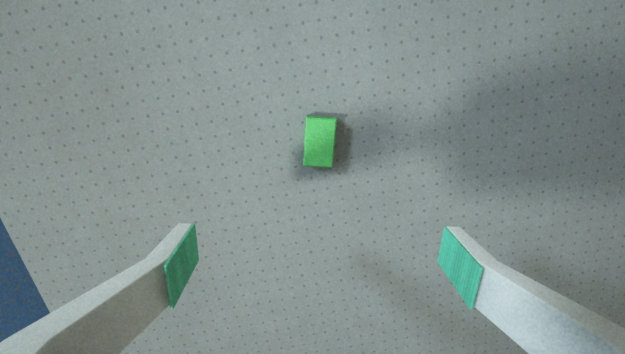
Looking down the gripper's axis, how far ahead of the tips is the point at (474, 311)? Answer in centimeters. 7.4 cm.
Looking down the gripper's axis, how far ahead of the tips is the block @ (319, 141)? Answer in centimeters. 6.7 cm.
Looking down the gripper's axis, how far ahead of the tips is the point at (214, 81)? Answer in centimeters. 7.8 cm.
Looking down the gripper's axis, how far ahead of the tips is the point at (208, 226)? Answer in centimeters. 7.5 cm.
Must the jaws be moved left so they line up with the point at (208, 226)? yes
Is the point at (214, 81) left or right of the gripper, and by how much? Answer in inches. For the point at (214, 81): 2.4 in to the left.
